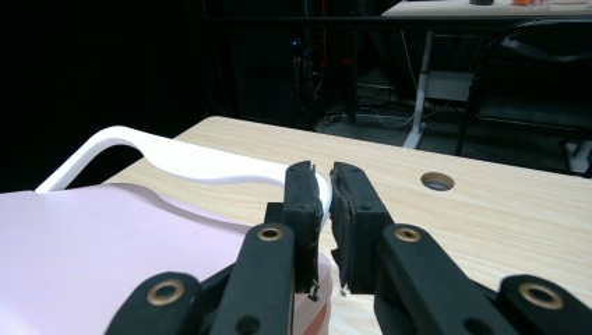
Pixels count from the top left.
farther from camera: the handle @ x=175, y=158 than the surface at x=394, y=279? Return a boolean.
True
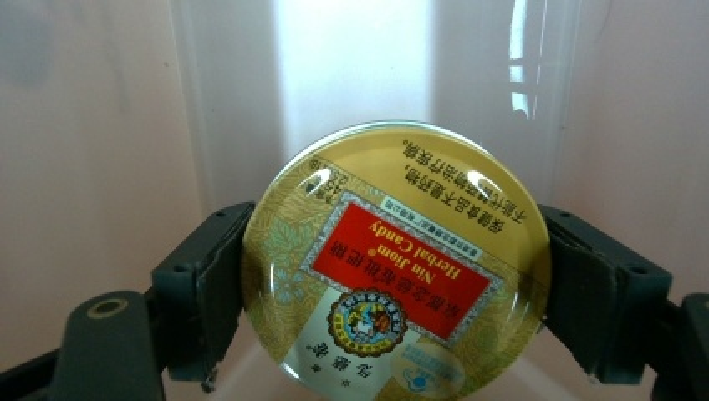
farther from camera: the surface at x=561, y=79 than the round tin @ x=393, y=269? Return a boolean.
True
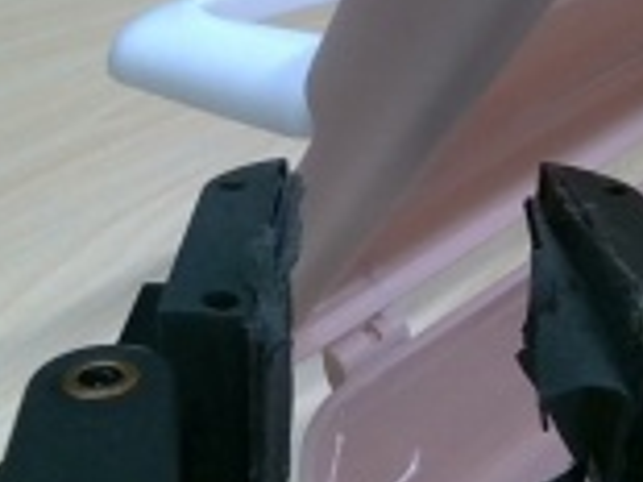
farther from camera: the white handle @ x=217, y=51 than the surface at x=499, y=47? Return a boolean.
True
